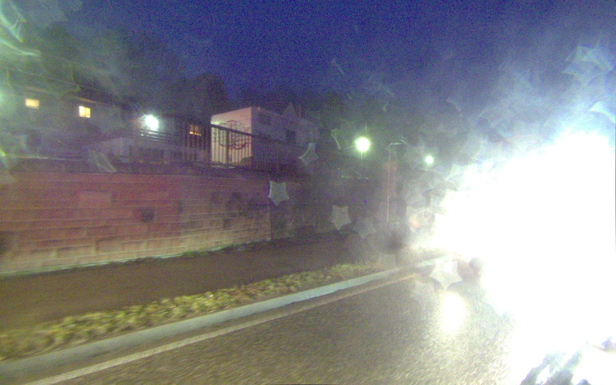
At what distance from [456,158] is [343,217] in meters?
49.3

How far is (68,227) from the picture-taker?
5.32 m

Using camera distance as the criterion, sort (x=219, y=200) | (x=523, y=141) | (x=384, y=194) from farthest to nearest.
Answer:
(x=523, y=141) > (x=384, y=194) > (x=219, y=200)

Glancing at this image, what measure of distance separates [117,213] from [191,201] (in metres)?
1.38

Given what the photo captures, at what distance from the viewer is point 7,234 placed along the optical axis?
15.7 ft

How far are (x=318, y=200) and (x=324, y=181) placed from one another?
3.03 ft

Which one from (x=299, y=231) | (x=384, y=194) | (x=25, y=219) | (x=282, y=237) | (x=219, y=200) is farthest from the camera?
(x=384, y=194)

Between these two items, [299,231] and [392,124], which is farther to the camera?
[392,124]

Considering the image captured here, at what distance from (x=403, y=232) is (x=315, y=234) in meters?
2.91

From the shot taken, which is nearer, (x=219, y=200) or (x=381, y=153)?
(x=219, y=200)

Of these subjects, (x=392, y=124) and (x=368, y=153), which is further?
(x=392, y=124)

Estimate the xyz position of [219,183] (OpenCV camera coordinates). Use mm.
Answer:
(-1968, -118, 7444)

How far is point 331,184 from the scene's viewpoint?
12.6 metres

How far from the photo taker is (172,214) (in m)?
6.35

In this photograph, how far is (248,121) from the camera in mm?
12070

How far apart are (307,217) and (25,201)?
7404mm

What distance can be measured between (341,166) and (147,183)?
30.4 ft

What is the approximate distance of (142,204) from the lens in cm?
601

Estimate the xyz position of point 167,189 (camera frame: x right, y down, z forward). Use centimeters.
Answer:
(-271, 0, 634)

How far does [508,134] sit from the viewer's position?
22723 millimetres

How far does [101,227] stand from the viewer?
5.57 metres

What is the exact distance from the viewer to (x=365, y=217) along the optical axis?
1545 centimetres

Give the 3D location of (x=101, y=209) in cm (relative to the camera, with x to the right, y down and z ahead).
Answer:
(-356, 36, 560)
